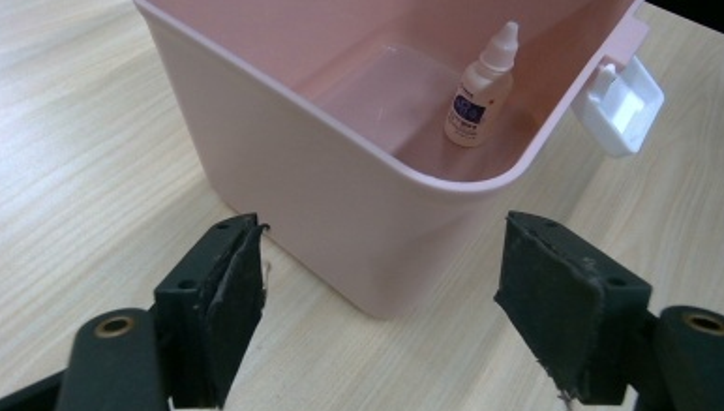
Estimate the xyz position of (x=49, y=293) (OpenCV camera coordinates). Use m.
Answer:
(-0.161, 0.045, 0.203)

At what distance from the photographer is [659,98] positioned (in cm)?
17.5

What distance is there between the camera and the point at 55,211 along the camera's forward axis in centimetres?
22.9

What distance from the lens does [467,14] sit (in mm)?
294

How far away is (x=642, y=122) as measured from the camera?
0.166 meters

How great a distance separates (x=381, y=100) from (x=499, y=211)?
0.120m

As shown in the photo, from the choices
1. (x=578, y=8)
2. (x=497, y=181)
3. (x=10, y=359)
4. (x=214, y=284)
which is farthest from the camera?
(x=578, y=8)

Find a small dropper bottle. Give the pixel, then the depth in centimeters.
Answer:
[481, 89], 25.3 centimeters

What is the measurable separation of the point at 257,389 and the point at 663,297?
23.4 centimetres

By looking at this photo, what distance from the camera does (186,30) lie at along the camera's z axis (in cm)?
13.7

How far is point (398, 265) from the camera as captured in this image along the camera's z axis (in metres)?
0.159

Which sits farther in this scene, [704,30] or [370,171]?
[704,30]

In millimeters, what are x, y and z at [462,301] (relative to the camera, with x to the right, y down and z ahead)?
(55, 53, 226)

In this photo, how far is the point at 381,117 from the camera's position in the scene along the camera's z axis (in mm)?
299

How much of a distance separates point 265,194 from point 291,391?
0.094 metres

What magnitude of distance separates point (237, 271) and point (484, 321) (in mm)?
173

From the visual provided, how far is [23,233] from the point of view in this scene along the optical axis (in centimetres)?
21.9

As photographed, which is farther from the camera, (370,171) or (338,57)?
(338,57)
